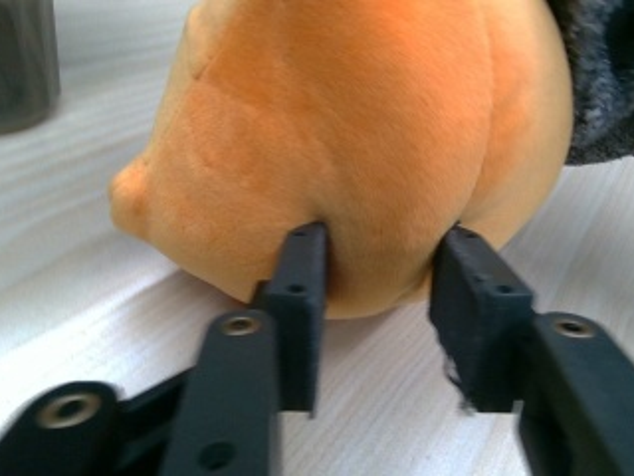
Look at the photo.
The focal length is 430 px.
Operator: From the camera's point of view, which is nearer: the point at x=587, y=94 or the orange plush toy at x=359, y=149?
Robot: orange plush toy at x=359, y=149
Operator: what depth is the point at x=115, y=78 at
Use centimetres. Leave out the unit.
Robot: 22.2
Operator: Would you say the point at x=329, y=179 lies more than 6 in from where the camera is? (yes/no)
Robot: No
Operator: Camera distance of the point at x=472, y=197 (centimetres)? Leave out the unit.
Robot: 9.6
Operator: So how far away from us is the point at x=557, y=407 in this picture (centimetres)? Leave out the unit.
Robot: 5.6
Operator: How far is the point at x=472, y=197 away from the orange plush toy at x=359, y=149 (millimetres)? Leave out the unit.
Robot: 28
